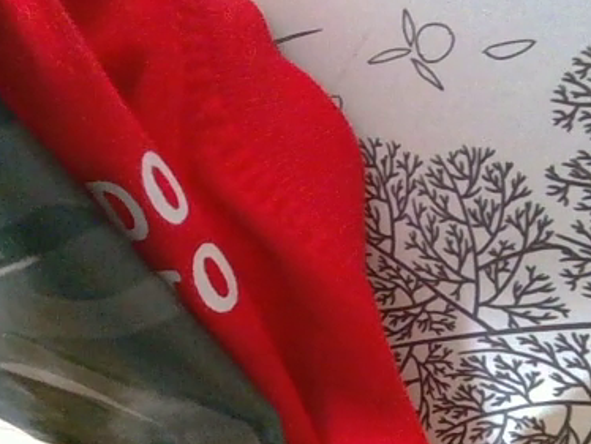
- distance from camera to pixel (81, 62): 71mm
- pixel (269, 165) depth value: 91mm
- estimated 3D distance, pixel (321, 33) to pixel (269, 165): 25mm
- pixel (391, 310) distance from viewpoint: 99mm
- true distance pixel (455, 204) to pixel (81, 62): 55mm
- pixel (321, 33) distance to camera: 101mm
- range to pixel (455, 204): 93mm
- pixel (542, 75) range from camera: 85mm
